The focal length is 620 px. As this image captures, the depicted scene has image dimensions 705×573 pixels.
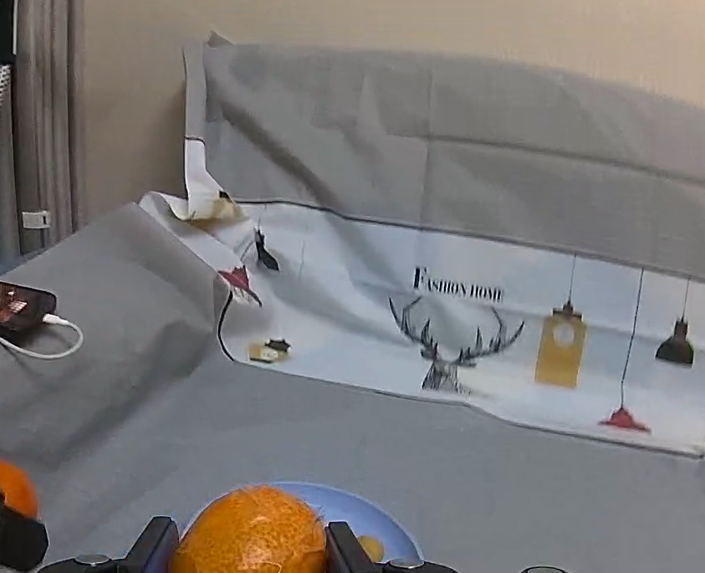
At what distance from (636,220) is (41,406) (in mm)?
732

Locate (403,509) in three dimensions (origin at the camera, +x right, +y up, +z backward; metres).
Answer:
(0.052, -0.207, -0.563)

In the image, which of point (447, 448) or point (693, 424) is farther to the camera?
point (693, 424)

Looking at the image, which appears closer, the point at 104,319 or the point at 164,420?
the point at 104,319

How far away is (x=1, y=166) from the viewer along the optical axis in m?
0.947

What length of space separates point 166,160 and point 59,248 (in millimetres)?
573

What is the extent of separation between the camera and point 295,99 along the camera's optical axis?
0.875 m

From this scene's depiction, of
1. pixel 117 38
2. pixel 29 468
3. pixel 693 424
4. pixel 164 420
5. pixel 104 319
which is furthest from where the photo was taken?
pixel 117 38

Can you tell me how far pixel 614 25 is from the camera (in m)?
0.868

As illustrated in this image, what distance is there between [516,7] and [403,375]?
603 millimetres

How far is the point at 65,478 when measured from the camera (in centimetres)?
49.7

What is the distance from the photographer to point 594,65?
89.3 cm

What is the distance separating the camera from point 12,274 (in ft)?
1.797

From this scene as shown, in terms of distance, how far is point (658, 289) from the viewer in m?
0.769

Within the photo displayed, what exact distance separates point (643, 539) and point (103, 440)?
0.551m

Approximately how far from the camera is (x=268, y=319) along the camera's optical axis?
0.861 metres

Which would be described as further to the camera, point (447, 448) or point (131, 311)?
point (447, 448)

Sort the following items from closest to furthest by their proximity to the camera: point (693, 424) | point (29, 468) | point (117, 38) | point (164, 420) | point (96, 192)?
point (29, 468) → point (164, 420) → point (693, 424) → point (117, 38) → point (96, 192)

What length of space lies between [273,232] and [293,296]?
0.093 meters

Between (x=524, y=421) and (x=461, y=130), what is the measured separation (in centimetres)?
38.5

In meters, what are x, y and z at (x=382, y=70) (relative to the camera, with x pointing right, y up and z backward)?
(0.050, 0.306, -0.852)

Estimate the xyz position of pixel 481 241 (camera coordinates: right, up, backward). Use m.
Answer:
(0.172, 0.063, -0.826)

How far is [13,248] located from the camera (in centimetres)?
100.8
